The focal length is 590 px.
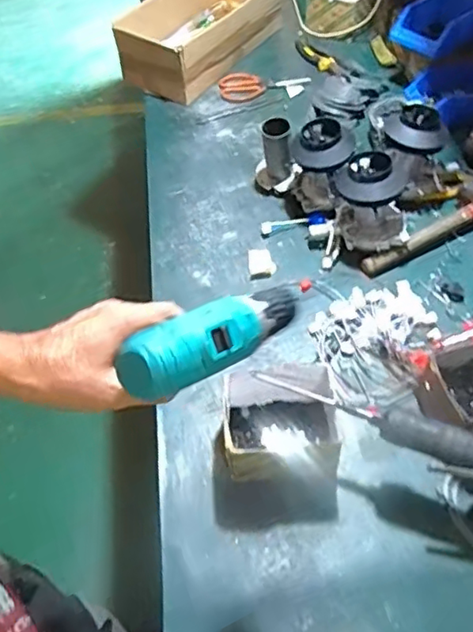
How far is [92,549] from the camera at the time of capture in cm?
152.7

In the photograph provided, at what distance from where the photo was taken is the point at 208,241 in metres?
1.035

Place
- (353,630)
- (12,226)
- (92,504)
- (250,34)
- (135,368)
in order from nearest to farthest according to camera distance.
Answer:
1. (135,368)
2. (353,630)
3. (250,34)
4. (92,504)
5. (12,226)

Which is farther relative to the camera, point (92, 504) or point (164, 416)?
point (92, 504)

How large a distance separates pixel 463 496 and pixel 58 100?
240.1cm

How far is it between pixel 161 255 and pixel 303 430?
40.6 cm

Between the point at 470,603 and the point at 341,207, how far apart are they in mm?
595

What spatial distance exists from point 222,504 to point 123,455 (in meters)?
0.880

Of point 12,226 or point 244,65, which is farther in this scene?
point 12,226

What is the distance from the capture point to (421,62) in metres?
1.260

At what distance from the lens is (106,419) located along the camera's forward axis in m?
1.605

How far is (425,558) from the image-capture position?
72.6cm

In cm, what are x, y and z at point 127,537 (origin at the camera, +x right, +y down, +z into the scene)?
(-27.2, 54.0, 152.5)

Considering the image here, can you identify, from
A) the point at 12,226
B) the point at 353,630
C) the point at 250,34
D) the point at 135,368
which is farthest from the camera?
the point at 12,226

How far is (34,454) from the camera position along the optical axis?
5.229 ft

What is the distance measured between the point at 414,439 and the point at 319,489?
0.467 feet

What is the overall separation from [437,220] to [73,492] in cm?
113.8

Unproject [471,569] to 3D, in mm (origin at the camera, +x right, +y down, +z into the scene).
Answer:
(266, 282, 713)

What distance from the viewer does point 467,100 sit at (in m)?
1.125

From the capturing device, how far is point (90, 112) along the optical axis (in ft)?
7.956

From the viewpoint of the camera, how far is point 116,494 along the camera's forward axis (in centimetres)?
157.1

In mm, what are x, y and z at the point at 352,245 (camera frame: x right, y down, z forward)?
(191, -119, 968)

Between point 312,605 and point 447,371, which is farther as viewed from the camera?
point 447,371
